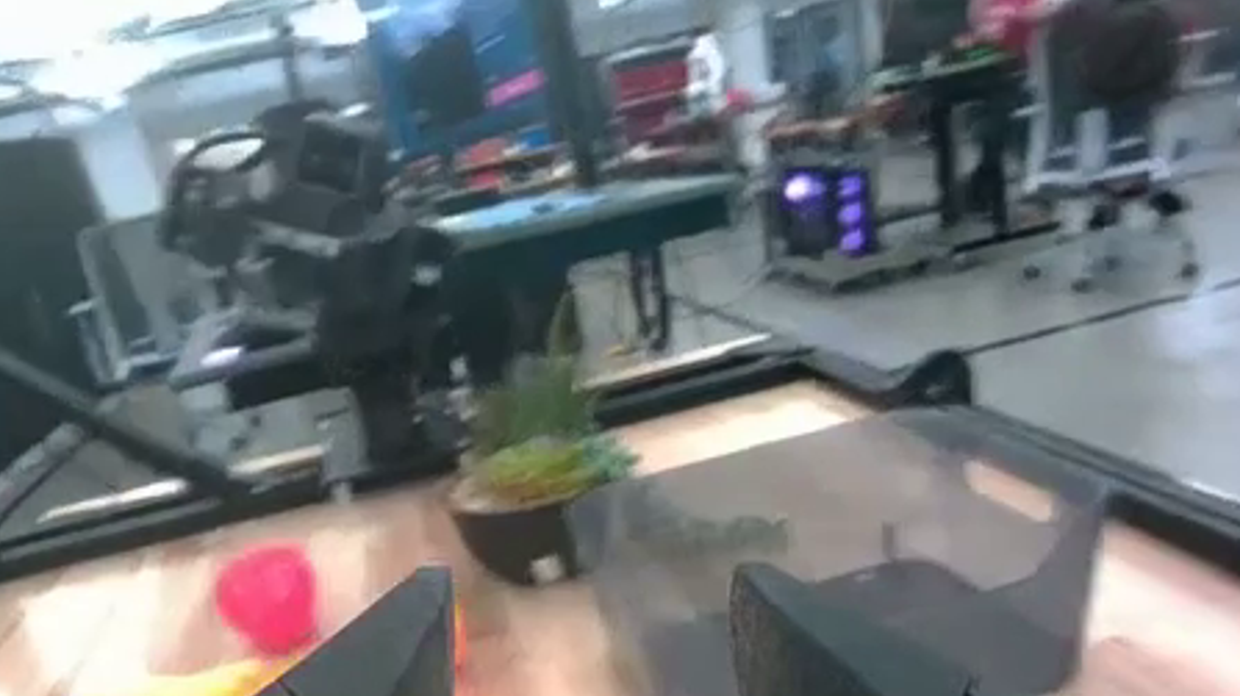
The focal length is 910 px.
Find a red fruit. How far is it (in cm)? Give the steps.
Position in the image: (267, 592)
Opposite edges: (214, 601), (314, 601)
Span in the image = 314 − 214 = 100 px
True span ≈ 5.7 cm
Depth = focal length × true span ÷ span in the image = 910 × 5.7 ÷ 100 = 51.9 cm
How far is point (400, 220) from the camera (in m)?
0.57
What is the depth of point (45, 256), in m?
4.14
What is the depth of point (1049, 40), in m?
3.57
